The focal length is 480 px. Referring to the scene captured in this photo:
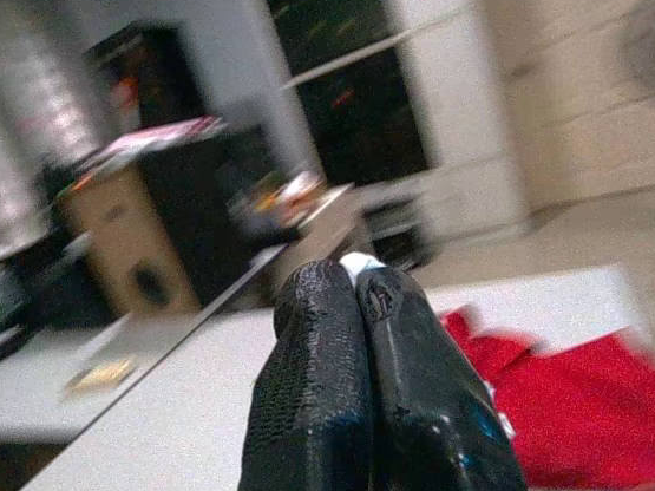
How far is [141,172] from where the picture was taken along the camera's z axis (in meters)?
0.892

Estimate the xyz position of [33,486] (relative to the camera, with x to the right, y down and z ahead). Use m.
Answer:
(-0.390, 0.321, 0.624)

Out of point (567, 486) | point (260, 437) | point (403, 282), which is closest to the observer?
point (260, 437)

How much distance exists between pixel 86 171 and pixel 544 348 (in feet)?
2.875

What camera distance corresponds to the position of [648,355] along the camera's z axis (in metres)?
0.471

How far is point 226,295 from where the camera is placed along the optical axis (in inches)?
41.27

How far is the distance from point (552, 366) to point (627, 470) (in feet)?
0.432

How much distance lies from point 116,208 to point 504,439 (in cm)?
98.4

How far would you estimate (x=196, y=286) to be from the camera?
98.8 centimetres

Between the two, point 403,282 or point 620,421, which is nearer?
point 403,282

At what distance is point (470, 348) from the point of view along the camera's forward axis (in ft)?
1.781

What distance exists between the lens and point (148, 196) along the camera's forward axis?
0.902 m

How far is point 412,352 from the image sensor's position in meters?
0.067

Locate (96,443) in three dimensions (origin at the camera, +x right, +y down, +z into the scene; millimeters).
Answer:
(-333, 285, 679)

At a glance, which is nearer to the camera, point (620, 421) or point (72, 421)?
point (620, 421)

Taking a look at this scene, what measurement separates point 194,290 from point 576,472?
0.768 metres

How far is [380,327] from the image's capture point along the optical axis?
73mm

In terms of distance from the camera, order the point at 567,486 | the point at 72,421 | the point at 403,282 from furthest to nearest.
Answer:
the point at 72,421 > the point at 567,486 > the point at 403,282

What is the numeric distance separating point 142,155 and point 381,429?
932 millimetres

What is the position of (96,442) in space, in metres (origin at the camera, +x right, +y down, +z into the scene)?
(-0.333, 0.283, 0.679)

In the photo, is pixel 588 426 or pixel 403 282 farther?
pixel 588 426

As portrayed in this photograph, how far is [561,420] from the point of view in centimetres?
42.7

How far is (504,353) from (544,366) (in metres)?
0.042
